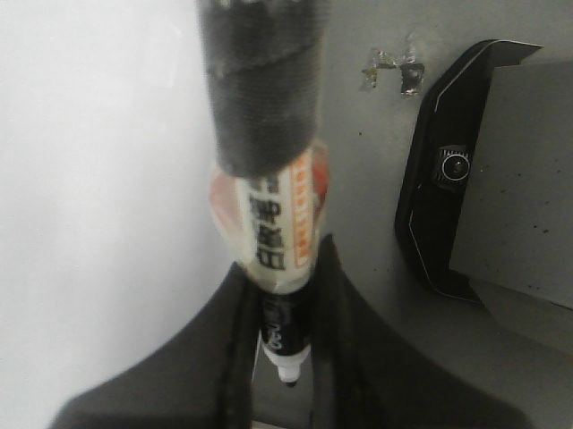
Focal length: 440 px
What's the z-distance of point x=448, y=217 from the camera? Roughly 86 cm.
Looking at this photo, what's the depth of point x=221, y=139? Roughly 9 cm.
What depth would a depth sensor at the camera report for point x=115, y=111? Roughly 26 cm.
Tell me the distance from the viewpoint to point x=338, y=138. Roughly 102 cm.
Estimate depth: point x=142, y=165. Roughly 28 cm.
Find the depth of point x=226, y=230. Roughly 10 cm.
